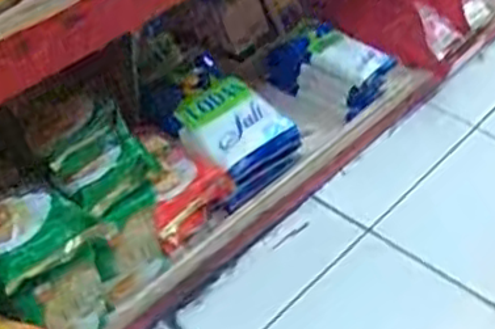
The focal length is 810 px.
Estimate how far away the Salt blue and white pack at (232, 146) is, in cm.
104.0
